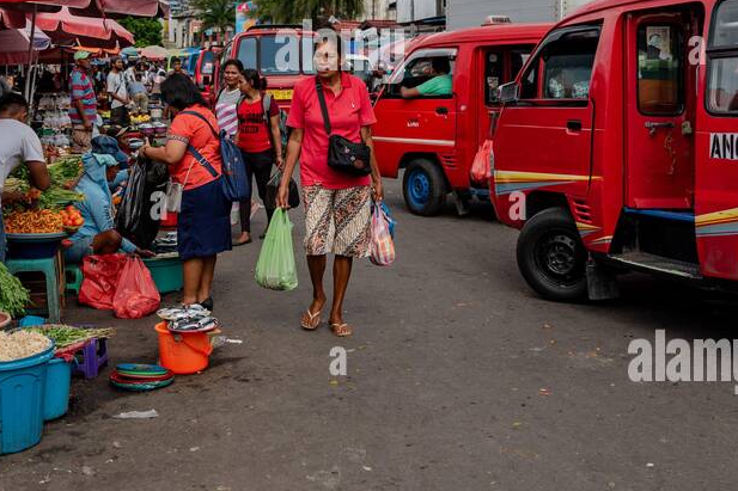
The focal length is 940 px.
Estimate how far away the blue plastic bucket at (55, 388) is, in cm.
523.8
